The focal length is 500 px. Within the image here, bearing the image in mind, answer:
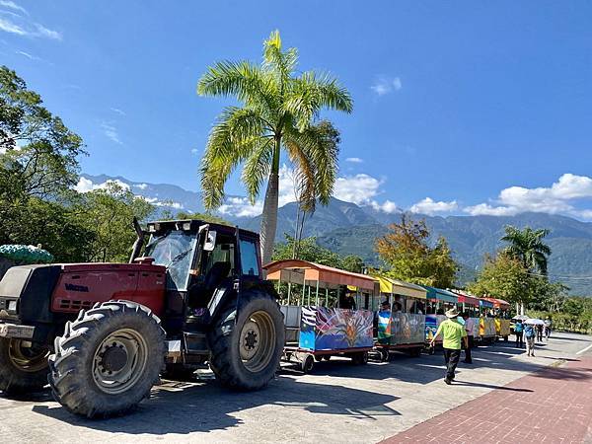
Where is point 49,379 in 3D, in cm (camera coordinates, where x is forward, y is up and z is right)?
(542, -171, -268)

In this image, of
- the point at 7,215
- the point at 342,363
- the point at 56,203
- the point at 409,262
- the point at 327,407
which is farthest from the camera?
the point at 409,262

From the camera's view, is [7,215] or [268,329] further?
[7,215]

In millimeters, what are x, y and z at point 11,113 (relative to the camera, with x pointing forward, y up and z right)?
(20344, 4417, -11638)

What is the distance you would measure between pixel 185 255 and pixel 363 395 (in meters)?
4.25

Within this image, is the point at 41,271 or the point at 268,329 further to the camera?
the point at 268,329

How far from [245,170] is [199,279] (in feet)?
27.5

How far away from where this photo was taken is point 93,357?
5676mm

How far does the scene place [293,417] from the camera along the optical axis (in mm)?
6957

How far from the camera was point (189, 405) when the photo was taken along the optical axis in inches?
279

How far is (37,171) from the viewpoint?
24.4 metres

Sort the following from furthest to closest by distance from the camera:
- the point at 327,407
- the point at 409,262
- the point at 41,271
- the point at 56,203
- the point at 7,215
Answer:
the point at 409,262, the point at 56,203, the point at 7,215, the point at 327,407, the point at 41,271

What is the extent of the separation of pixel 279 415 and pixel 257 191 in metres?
9.95

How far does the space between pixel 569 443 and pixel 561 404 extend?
12.6ft

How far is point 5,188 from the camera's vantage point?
20.4 meters

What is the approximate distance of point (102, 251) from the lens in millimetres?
32188

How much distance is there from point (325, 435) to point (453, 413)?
3.14 m

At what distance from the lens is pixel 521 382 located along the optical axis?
44.1 feet

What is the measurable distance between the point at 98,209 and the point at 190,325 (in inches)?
1091

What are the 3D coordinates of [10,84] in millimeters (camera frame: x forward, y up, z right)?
(20891, 5779, -11992)

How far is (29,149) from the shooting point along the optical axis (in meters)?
23.1

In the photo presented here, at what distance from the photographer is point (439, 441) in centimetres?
643

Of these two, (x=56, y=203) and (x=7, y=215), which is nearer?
(x=7, y=215)
